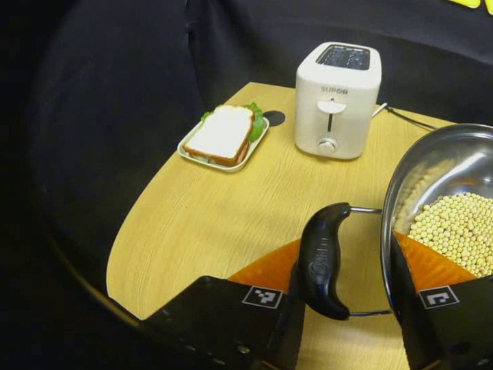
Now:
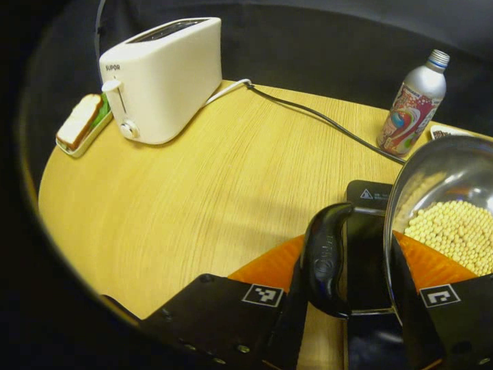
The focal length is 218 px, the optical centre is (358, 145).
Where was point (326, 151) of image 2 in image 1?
hidden
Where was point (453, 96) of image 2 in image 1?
out of view
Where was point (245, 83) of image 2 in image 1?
[385, 106]
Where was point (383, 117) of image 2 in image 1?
hidden
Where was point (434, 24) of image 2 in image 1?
out of view
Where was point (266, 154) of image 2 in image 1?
hidden
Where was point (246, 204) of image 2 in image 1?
hidden
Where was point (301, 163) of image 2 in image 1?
hidden
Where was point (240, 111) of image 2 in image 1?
[398, 131]
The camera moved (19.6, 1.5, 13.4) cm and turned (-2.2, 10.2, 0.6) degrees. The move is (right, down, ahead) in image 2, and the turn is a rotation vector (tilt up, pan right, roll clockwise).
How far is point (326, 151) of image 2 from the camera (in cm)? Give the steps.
Match in image 1: hidden, so can't triangulate
Estimated depth ~ 30.8 cm
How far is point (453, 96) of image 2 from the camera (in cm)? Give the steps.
Match in image 1: out of view, so can't triangulate
Estimated depth ~ 54.8 cm
